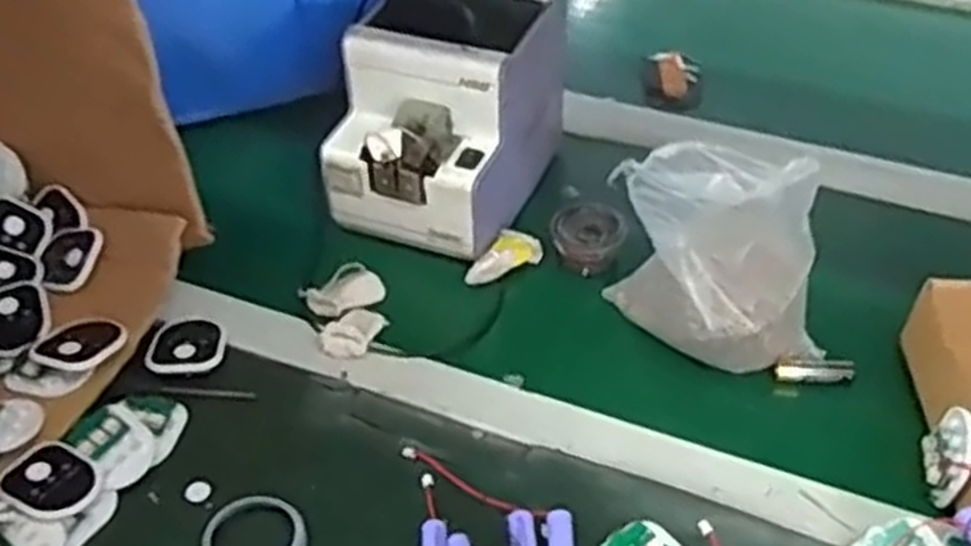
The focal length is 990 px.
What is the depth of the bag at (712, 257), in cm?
60.8
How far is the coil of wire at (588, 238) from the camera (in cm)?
72.4
